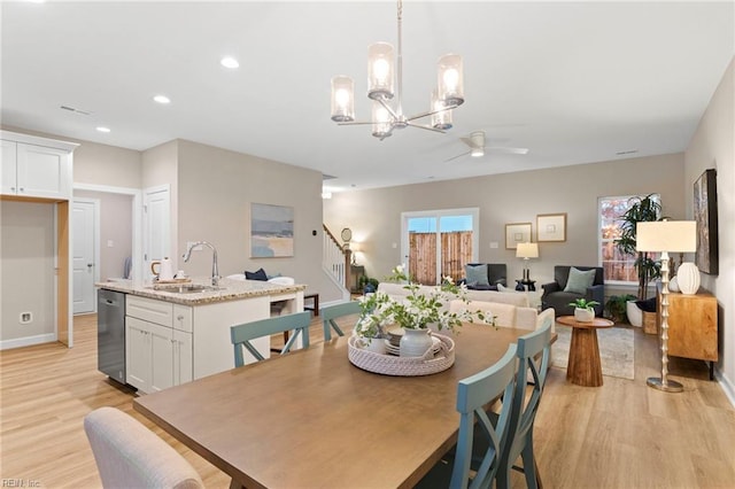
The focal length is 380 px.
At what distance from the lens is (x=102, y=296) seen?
3475mm

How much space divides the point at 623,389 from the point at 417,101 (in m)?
3.26

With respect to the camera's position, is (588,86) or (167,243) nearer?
(588,86)

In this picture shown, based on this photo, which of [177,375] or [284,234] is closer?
[177,375]

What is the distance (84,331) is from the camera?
550 centimetres

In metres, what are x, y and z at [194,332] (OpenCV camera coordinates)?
(-1.20, 0.61, 2.60)

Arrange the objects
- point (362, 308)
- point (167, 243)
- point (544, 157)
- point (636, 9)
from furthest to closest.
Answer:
point (544, 157) > point (167, 243) > point (636, 9) > point (362, 308)

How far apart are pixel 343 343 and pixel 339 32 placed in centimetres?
211

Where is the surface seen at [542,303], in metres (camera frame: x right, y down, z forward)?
(2.91, 0.98, 6.24)

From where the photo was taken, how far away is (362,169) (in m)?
7.25

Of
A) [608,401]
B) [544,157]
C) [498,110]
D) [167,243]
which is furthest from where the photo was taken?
[544,157]

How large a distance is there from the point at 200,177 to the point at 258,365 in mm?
4549

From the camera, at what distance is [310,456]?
91cm

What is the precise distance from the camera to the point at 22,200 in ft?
14.8

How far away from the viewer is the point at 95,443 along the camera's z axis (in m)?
0.80

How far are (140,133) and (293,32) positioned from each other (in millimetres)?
3354

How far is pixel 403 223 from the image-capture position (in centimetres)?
929

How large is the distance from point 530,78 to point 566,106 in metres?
0.93

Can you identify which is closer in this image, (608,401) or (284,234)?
(608,401)

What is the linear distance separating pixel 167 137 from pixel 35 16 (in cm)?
267

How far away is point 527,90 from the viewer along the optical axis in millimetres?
3566

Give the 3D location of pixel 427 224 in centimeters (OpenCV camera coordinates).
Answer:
(144, -48, 898)

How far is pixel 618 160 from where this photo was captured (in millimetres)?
6520
